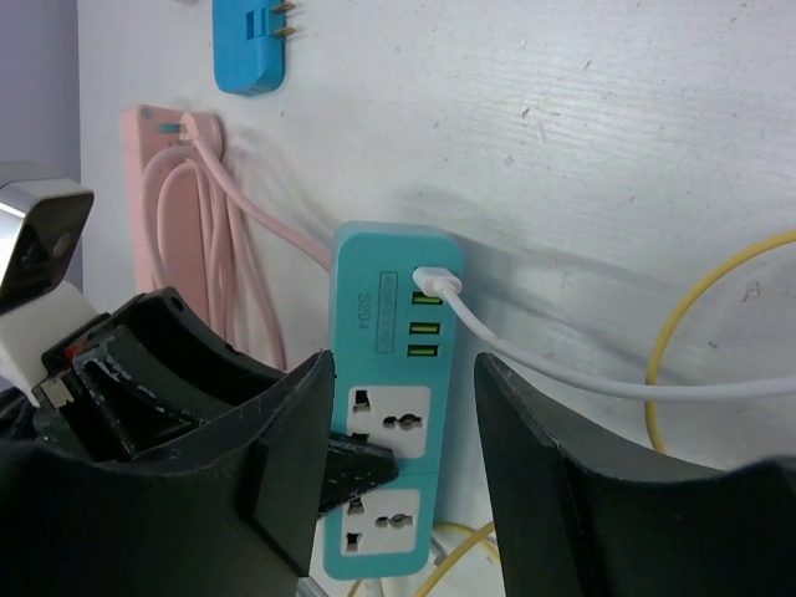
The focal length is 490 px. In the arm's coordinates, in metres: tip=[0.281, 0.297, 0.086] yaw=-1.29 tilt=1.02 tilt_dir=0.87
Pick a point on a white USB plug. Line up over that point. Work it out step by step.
White USB plug: at (434, 279)
Where the gripper would land: (523, 338)
Offset right in the image ~ -0.011 m
Offset up in the image ~ 0.025 m
Image right, in the arm's axes = (cos(yaw), sin(yaw)) = (cos(-1.29), sin(-1.29)) = (0.277, -0.961)
Image up, in the arm's axes = (-sin(yaw), cos(yaw)) = (0.961, 0.277)
Move = offset right * image right + offset up * image up = -0.011 * (0.277, -0.961) + 0.025 * (0.961, 0.277) = (0.021, 0.017) m
New position = tip + move = (0.281, 0.297) + (0.021, 0.017) = (0.302, 0.314) m
Length of the move = sqrt(0.021**2 + 0.017**2) = 0.027 m
Lined up already (within 0.02 m)? 0.027 >= 0.02, so no
